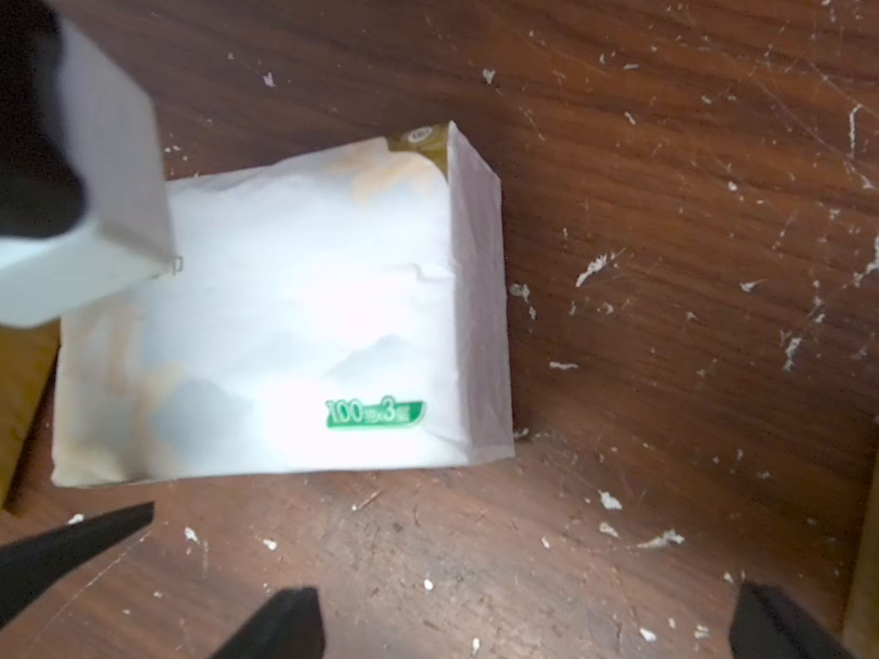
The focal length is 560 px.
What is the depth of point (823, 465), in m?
0.171
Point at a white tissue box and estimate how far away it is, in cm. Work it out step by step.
Pixel: (314, 347)
Endpoints: (267, 167), (284, 472)
Span in pixels = sqrt((284 - 267)**2 + (472 - 167)**2) = 305 px
Physical span ~ 8.3 cm
Depth = focal length * physical span / span in pixels = 560 * 8.3 / 305 = 15.2 cm
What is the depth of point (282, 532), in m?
0.214
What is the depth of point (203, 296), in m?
0.165
